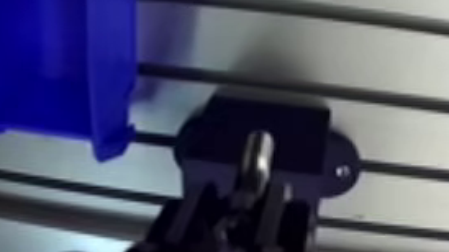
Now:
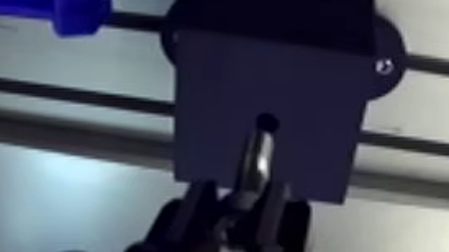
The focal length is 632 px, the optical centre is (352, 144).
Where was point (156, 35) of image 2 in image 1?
[170, 149]
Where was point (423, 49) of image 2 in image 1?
[373, 156]
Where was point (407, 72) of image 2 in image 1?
[362, 174]
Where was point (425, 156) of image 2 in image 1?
[385, 236]
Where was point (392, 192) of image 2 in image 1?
out of view
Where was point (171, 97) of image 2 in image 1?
[183, 194]
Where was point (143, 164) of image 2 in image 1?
hidden
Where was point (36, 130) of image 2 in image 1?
[78, 218]
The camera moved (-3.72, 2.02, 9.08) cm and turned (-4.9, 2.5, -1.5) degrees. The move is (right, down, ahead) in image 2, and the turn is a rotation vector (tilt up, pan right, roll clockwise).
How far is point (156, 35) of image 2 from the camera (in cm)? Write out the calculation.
In image 1: (170, 149)
Lens distortion: too large to triangulate
Depth ≈ 29.9 cm
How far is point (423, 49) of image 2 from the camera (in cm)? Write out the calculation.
In image 1: (373, 156)
Lens distortion: small
Corrected for the turn = (373, 156) rotated by (4.9, -2.5, 1.5) degrees = (346, 102)
Shift in x = 346 - 423 = -77 px
Pixels from centre = 346 - 352 = -6 px
Depth = (focal length · move right - pixels from centre · move ahead) / shift = (632 · (-3.72) - (-6) · 9.08) / (-77) = (-2351.04 - (-54.48)) / (-77) = -2296.56 / (-77) = 29.8 cm
